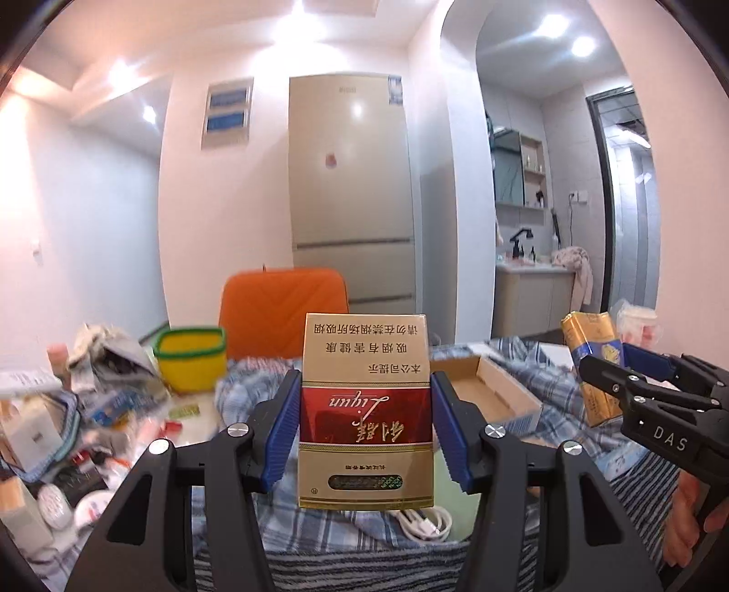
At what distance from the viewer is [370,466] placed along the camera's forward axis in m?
0.096

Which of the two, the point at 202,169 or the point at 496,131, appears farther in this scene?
the point at 496,131

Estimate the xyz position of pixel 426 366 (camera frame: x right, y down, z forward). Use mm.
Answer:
(27, 27, 116)

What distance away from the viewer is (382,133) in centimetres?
105.3

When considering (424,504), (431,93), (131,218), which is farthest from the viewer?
(131,218)

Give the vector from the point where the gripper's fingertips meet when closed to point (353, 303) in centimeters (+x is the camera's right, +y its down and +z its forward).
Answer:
(-4.2, -3.8, 105.5)

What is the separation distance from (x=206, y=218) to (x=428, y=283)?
1.414 m

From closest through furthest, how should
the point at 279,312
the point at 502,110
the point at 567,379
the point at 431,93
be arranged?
1. the point at 567,379
2. the point at 279,312
3. the point at 431,93
4. the point at 502,110

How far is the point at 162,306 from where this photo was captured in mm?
3045

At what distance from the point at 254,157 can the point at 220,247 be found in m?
0.572

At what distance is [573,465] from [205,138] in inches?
77.03

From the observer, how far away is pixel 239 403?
303 mm

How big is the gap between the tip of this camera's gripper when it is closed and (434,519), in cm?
17.5

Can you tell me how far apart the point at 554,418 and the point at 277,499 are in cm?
35.4

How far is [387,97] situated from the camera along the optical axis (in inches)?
39.91

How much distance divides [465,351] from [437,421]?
0.527 m

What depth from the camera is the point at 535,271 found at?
1.391 metres

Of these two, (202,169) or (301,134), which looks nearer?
(301,134)

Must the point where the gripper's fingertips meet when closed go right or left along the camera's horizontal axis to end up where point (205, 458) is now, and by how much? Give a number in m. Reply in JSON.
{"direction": "left", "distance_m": 0.042}

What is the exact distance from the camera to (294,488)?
236 mm

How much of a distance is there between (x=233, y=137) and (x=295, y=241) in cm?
95.5

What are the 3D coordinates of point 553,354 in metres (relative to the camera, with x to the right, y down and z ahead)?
(0.416, 0.110, 0.504)

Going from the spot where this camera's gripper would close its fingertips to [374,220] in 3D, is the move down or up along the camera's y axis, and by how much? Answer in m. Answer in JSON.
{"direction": "up", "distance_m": 0.384}

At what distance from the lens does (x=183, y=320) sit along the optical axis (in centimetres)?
152.7

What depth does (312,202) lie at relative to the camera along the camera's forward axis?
1.067 m

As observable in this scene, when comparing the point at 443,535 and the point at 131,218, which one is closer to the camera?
the point at 443,535

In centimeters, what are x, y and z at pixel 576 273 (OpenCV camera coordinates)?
(141.2, -20.2, 145.5)
